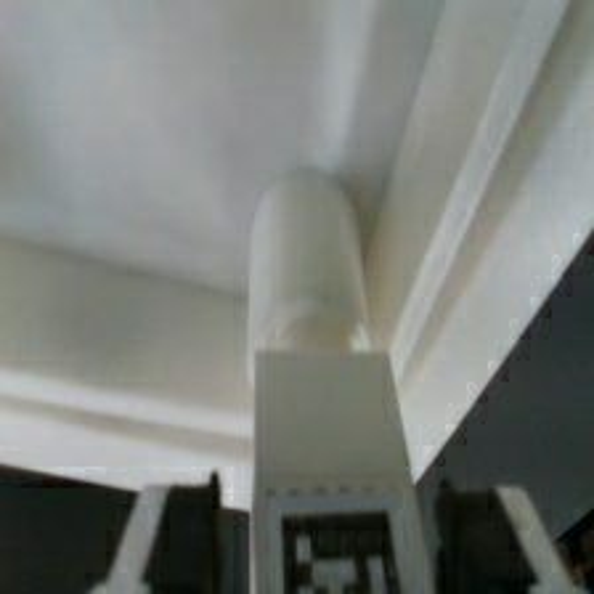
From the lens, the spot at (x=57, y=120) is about 10.9cm away.
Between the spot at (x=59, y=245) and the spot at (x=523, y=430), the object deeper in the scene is the spot at (x=523, y=430).
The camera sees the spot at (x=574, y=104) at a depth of 8.0cm.
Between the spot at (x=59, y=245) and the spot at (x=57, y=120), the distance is 2.6cm.
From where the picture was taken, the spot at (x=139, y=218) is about 12.5cm away.
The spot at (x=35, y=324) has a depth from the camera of 11.5cm.
